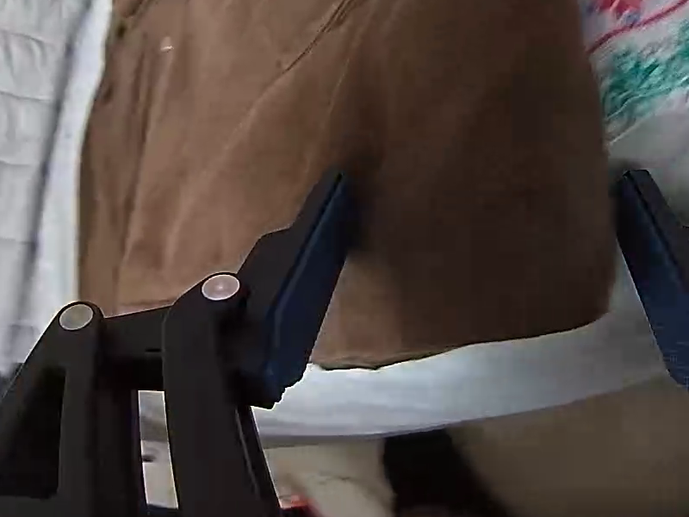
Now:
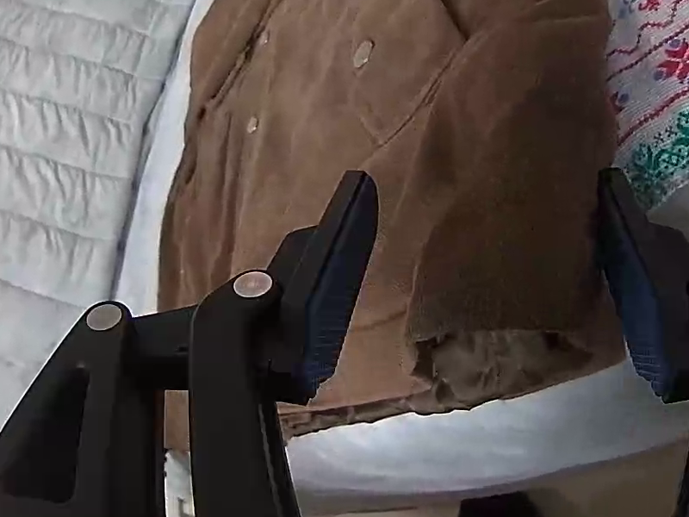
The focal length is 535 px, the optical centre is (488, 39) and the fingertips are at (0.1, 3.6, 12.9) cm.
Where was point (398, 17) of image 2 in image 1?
out of view
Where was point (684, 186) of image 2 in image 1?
[618, 140]
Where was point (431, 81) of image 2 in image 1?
[339, 1]
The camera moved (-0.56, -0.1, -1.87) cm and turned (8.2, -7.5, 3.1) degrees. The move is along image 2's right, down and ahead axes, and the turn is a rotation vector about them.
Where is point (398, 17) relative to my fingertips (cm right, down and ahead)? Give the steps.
In image 1: out of view, so can't triangulate
Depth by eye ≈ 25.7 cm
Right of the camera = (x − centre x) × depth / focal length = (398 − 488) × 25.7 / 535 = -4.3 cm
Down from the camera = (y − centre y) × depth / focal length = (17 − 39) × 25.7 / 535 = -1.1 cm
Offset = (right, down, depth) − fingertips = (-4.3, -1.1, 25.7) − (0.1, 3.6, 12.9) = (-4.4, -4.7, 12.8) cm
If I closed now, would that point be between the fingertips? no
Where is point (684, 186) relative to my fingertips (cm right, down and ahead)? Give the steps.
In image 1: (618, 140)
Lens distortion: too large to triangulate
Depth by eye ≈ 13.2 cm
Right of the camera ≈ 5.2 cm
Down from the camera ≈ 3.9 cm
Offset = (right, down, depth) − fingertips = (5.2, 3.9, 13.2) − (0.1, 3.6, 12.9) = (5.1, 0.3, 0.3) cm
If I closed now, would that point be between the fingertips? no
